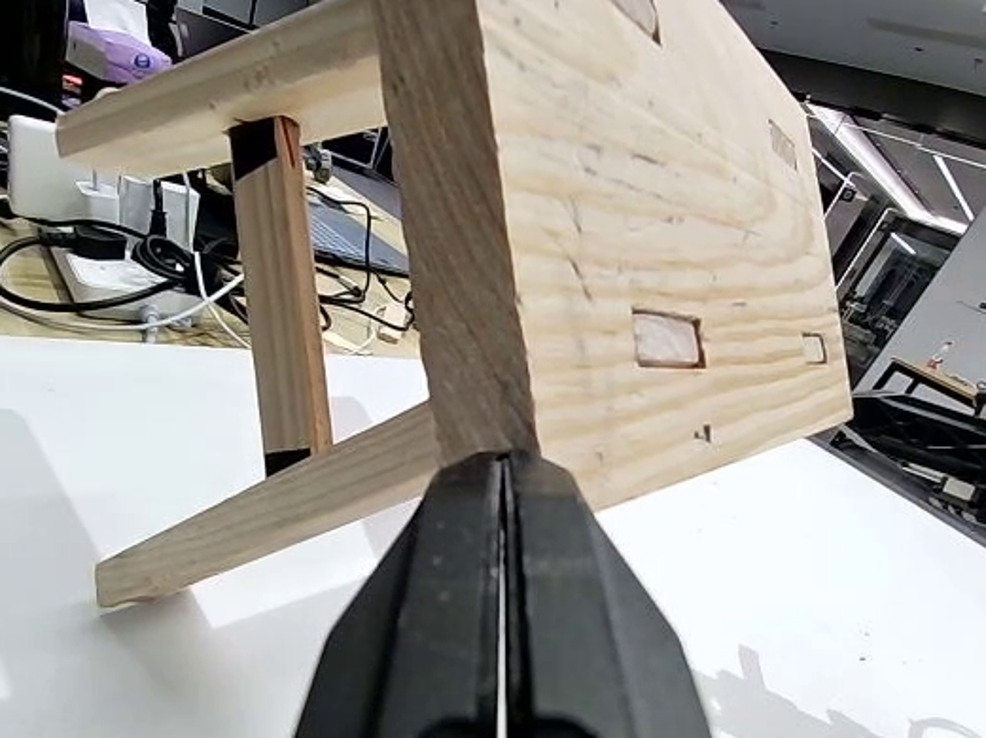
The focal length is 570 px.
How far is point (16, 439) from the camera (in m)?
0.294
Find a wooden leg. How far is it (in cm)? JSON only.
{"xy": [377, 470], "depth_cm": 13.2}
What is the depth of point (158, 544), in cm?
19.3
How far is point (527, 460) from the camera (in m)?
0.089
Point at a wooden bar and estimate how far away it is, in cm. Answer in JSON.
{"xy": [305, 69], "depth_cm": 14.7}
